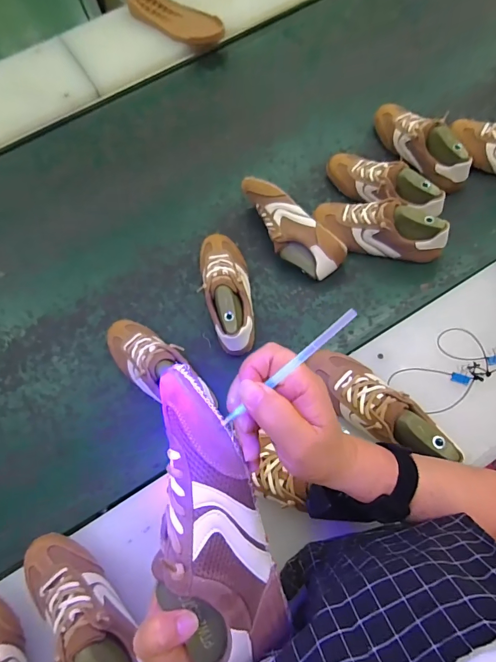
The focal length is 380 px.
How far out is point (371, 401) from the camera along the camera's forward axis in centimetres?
50.8

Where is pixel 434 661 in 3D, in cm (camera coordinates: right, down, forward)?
(9.7, 17.2, 18.4)

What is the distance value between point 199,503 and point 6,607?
1.503ft

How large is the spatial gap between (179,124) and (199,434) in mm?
880

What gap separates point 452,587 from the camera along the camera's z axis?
211 millimetres

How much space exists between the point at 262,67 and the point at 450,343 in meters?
0.821

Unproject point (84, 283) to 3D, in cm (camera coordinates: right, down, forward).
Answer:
(-32.3, -9.2, 77.8)

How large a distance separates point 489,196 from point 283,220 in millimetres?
451

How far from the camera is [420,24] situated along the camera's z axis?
3.318ft

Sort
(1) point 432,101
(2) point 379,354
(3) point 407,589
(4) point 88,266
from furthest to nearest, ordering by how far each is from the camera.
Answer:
(1) point 432,101, (4) point 88,266, (2) point 379,354, (3) point 407,589

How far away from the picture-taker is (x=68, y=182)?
0.893m

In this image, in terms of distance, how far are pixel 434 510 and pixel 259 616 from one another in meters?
0.163

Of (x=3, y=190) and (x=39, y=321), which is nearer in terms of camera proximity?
(x=39, y=321)

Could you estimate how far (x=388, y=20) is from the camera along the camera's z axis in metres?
1.054

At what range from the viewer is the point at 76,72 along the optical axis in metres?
0.977

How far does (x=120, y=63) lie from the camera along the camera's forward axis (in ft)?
3.265

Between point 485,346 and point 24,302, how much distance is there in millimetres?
851

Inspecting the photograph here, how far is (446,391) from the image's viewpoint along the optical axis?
593 millimetres

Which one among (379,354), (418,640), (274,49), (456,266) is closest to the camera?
(418,640)

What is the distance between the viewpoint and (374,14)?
1073 mm

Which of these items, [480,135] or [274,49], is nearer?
[480,135]

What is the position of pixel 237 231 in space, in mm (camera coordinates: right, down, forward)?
(-20, -208, 818)

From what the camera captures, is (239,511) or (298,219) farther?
(298,219)
